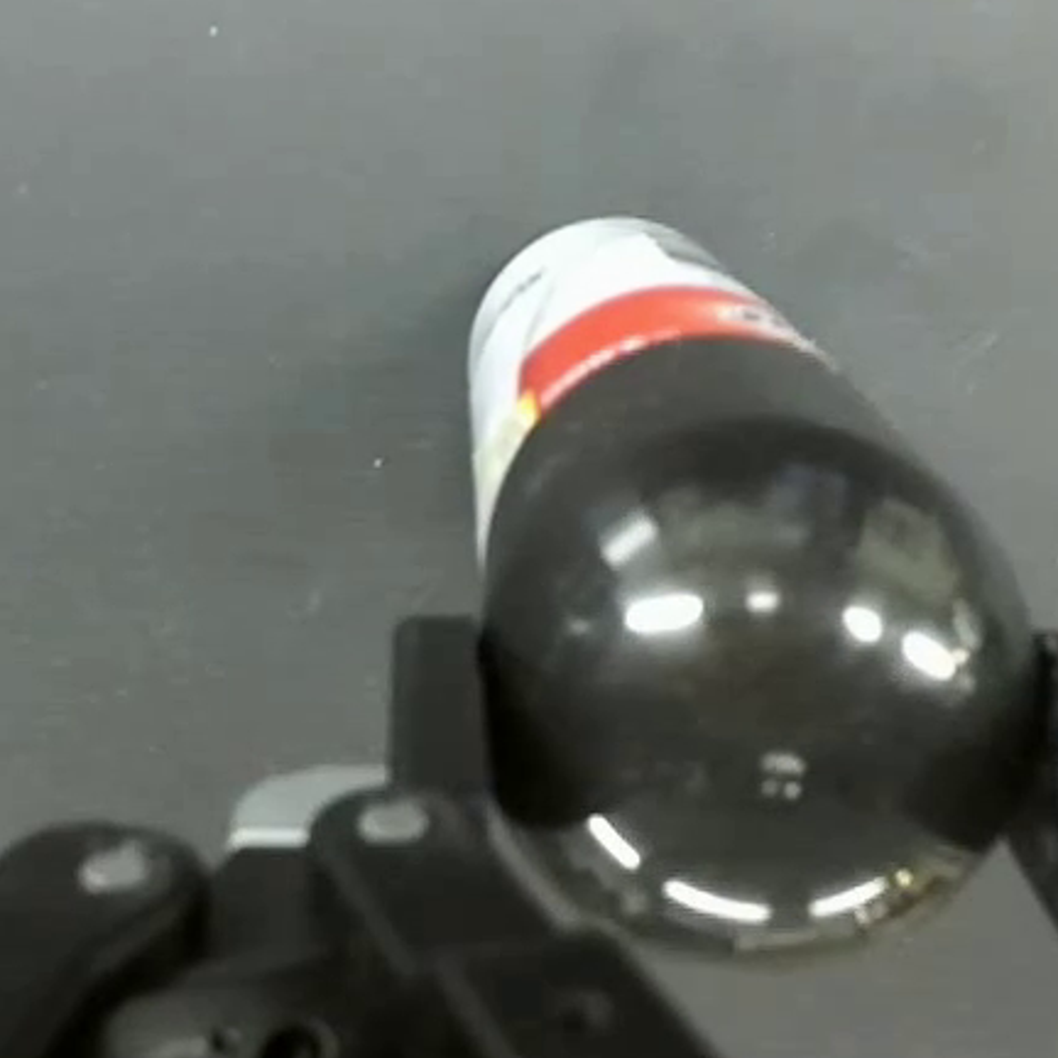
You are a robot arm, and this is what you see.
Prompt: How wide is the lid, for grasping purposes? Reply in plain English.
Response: Roughly 4.7cm.

